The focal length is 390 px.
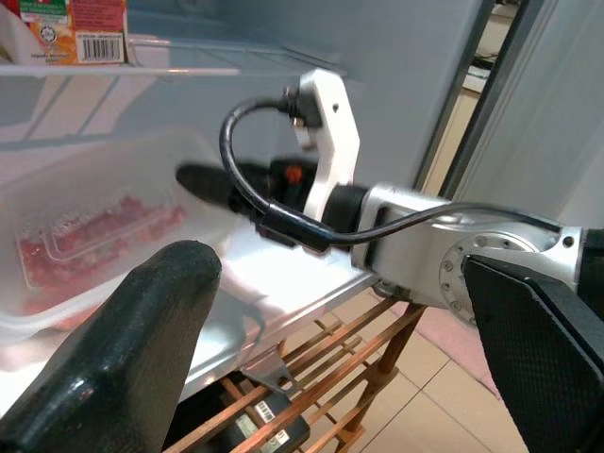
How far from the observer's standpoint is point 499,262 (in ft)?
0.307

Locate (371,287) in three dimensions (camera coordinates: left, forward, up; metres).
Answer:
(-0.074, 0.432, -0.068)

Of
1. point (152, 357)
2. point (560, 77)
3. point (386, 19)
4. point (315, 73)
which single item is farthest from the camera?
point (386, 19)

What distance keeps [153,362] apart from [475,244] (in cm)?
17.0

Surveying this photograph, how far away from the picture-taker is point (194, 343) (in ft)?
0.281

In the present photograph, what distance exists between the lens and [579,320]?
0.219 ft

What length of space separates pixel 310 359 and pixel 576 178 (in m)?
0.259

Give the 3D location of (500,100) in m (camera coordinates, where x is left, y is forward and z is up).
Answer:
(-0.157, 0.307, 0.103)

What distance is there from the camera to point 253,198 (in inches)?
6.44

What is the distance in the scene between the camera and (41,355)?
24.1cm

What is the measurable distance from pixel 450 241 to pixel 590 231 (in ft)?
0.213

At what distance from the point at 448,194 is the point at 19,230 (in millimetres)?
353

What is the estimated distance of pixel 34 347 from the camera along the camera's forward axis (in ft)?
0.797

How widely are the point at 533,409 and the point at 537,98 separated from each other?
287 millimetres

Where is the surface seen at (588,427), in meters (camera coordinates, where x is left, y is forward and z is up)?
(-0.045, 0.061, -0.032)

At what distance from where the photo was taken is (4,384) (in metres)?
0.221

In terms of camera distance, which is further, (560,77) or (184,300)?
(560,77)

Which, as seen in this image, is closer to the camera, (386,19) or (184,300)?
(184,300)

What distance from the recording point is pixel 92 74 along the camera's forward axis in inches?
8.87

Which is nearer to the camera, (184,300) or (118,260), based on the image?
(184,300)

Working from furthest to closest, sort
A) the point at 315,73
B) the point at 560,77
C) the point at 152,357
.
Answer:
the point at 560,77, the point at 315,73, the point at 152,357

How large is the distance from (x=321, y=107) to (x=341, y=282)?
21.1cm

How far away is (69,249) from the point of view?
11.49 inches
